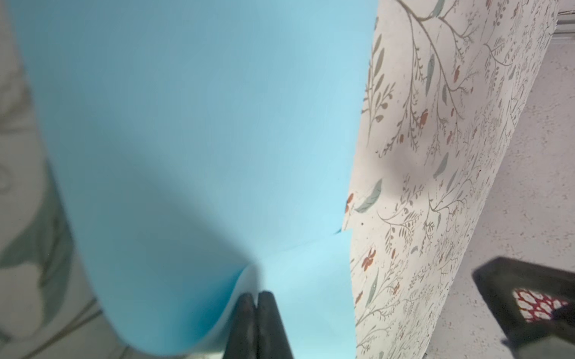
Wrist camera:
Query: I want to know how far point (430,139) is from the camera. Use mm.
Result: It's about 200 mm away.
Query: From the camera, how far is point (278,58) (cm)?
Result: 7.2 cm.
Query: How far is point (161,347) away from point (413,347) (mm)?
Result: The distance is about 519 mm.
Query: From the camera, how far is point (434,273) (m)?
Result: Approximately 0.402 m.
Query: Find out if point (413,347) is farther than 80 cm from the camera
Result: No.
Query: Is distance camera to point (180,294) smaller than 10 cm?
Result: Yes.
